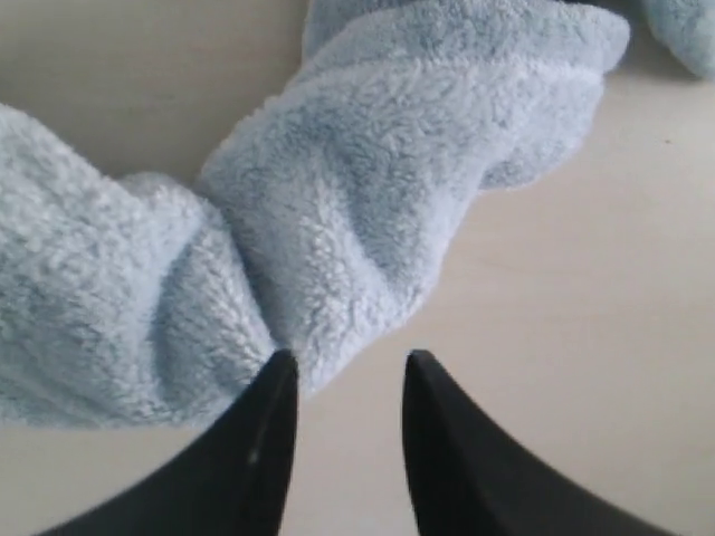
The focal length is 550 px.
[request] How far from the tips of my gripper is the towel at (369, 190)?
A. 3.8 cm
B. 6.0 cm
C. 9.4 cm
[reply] B
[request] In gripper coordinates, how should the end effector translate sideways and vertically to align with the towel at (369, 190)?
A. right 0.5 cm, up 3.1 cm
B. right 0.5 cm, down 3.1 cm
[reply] A
